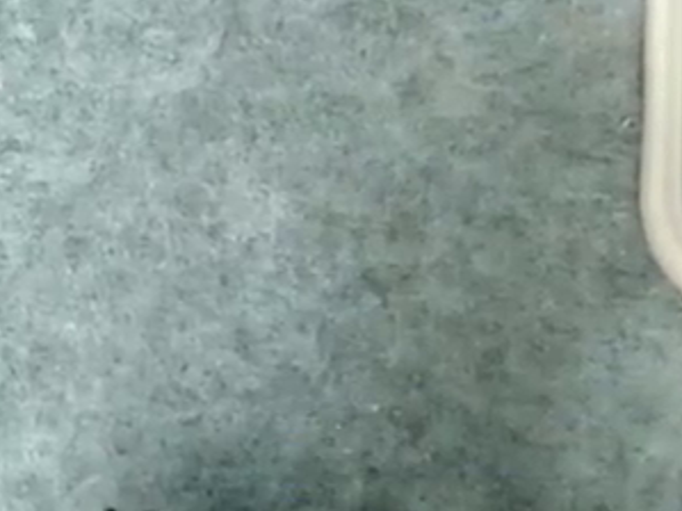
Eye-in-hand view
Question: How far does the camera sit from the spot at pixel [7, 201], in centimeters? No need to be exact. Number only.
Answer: 15

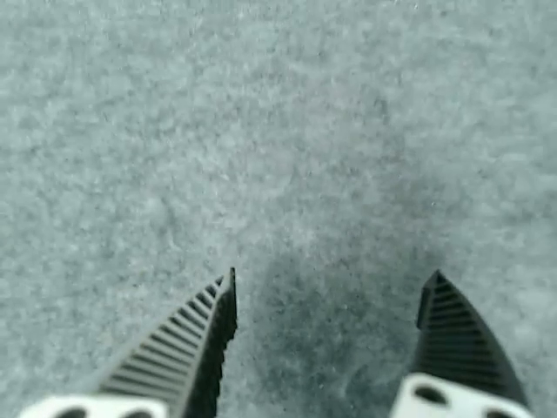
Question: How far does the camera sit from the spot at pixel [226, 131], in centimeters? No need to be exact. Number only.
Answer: 19

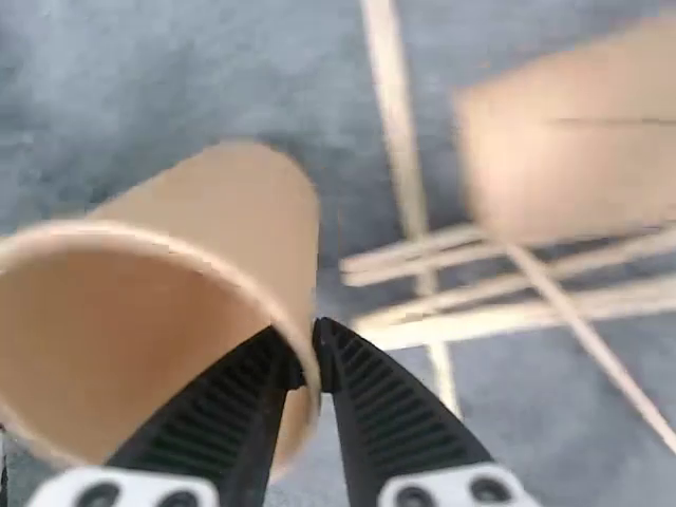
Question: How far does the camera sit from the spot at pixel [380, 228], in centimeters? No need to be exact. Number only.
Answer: 19

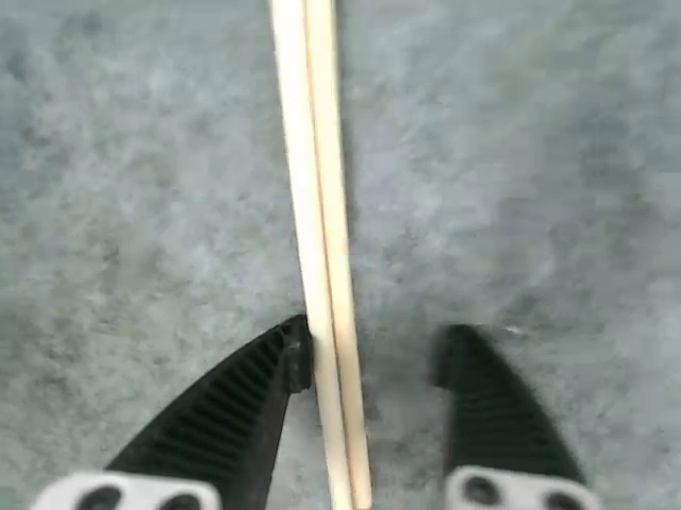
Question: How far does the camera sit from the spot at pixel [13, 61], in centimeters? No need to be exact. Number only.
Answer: 9

